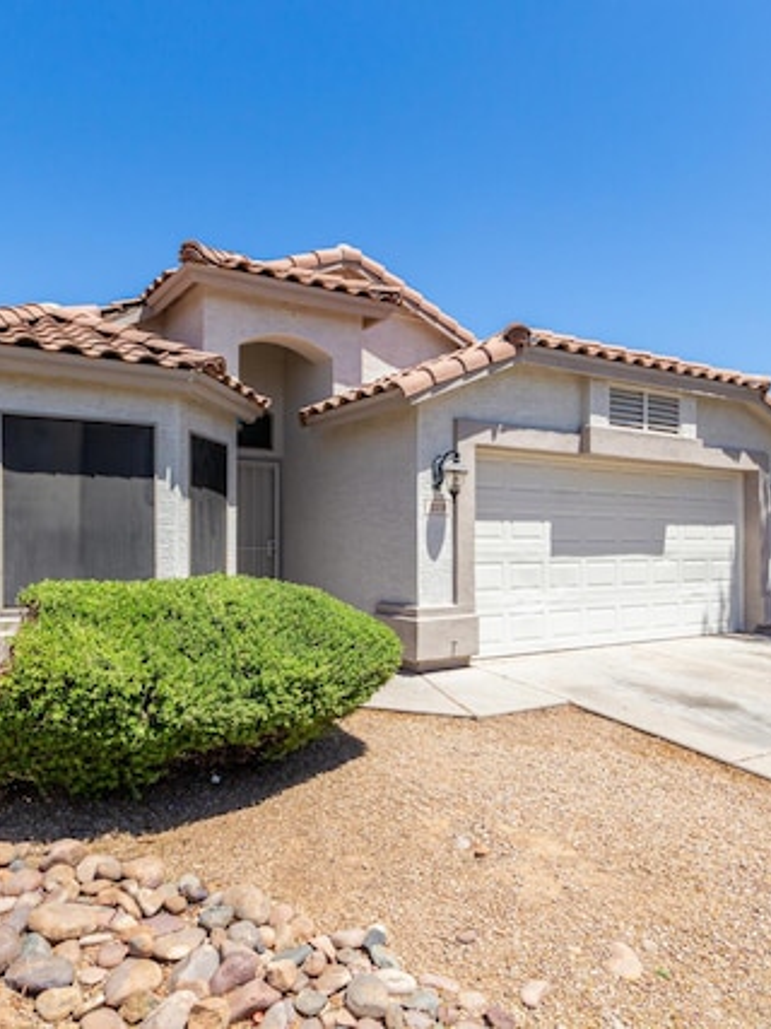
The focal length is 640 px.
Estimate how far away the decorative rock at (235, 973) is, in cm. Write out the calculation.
Endpoints: (209, 984), (260, 957)
Physical span ≈ 25.9 cm
Span in pixels = sqrt((260 - 209)^2 + (984 - 957)^2) = 58 px
Depth = focal length * physical span / span in pixels = 640 * 25.9 / 58 = 285.8 cm
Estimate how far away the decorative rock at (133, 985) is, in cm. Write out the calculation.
Endpoints: (102, 992), (160, 967)
Physical span ≈ 28.0 cm
Span in pixels = sqrt((160 - 102)^2 + (992 - 967)^2) = 63 px
Depth = focal length * physical span / span in pixels = 640 * 28.0 / 63 = 284.4 cm
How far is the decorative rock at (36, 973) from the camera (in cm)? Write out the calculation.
Endpoints: (7, 984), (73, 966)
Physical span ≈ 30.7 cm
Span in pixels = sqrt((73 - 7)^2 + (984 - 966)^2) = 68 px
Depth = focal length * physical span / span in pixels = 640 * 30.7 / 68 = 288.9 cm
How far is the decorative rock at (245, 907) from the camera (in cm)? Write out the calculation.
Endpoints: (223, 902), (272, 902)
Physical span ≈ 26.1 cm
Span in pixels = 272 - 223 = 49 px
Depth = focal length * physical span / span in pixels = 640 * 26.1 / 49 = 340.9 cm
